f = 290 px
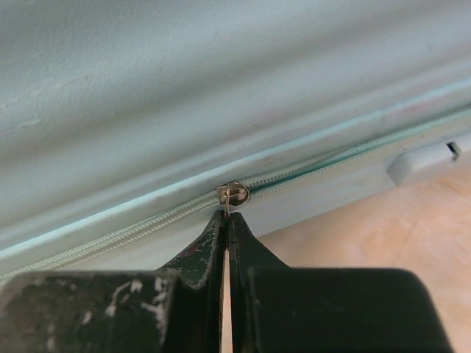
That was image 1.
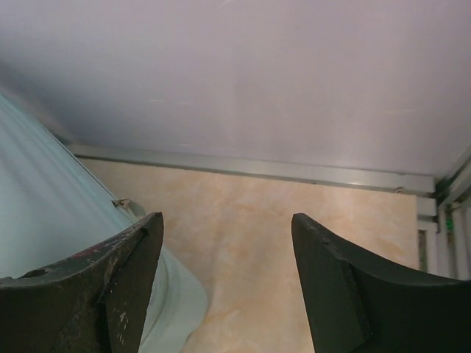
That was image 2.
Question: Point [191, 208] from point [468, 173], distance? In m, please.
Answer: 0.307 m

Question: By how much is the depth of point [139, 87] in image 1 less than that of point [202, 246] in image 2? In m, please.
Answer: 0.226 m

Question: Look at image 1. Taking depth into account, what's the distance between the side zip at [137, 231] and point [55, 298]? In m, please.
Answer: 0.134 m

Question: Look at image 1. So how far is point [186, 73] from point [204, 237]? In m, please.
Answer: 0.066 m

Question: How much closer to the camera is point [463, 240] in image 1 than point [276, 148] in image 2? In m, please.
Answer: 0.150 m

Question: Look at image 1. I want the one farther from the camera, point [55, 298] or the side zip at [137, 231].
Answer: The side zip at [137, 231]

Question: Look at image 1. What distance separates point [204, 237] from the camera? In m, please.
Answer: 0.106 m

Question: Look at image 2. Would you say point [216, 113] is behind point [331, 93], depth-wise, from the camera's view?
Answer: Yes

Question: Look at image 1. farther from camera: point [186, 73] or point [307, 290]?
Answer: Point [186, 73]

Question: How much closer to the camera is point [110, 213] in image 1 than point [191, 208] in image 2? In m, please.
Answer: 0.215 m

